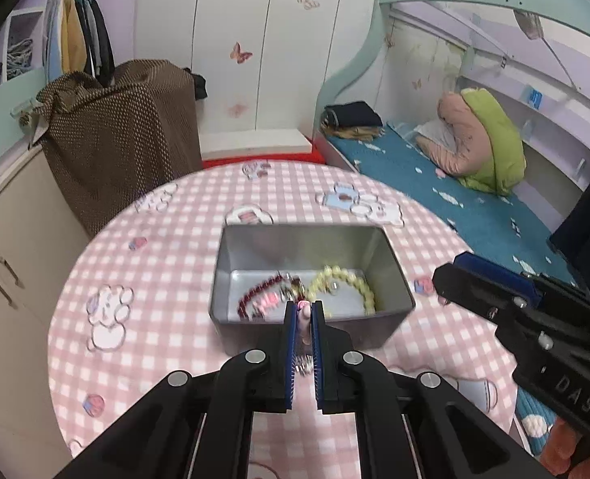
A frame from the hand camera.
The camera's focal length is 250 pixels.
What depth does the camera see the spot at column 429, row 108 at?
156.9cm.
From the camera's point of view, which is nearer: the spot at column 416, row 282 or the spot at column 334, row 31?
The spot at column 416, row 282.
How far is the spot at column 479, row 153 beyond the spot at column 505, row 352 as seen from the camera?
82.3cm.
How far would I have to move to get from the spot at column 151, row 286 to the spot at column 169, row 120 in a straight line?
72.0cm.
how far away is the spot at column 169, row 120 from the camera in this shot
71.4cm.
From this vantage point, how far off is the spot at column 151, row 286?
23.4cm.
